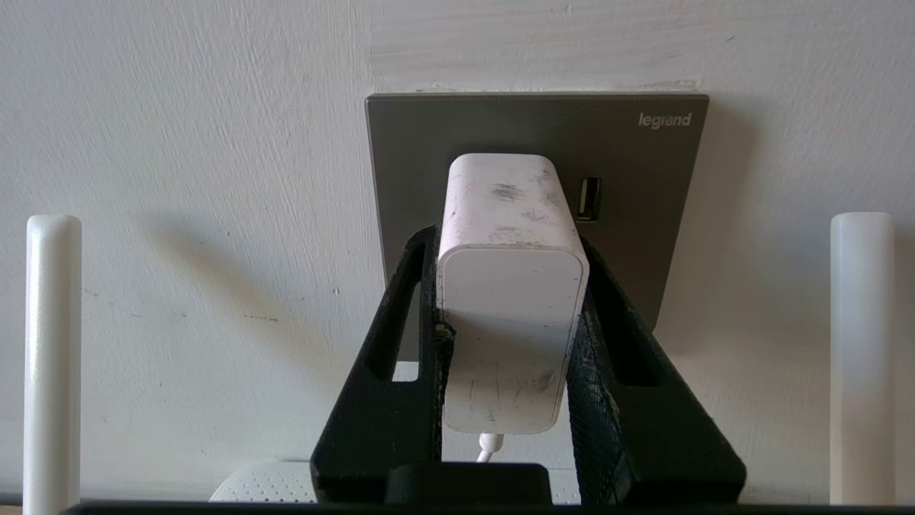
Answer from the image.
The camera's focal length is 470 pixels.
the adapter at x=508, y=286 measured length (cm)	6.6
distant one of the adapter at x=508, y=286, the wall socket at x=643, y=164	wall socket
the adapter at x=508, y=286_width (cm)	2.8
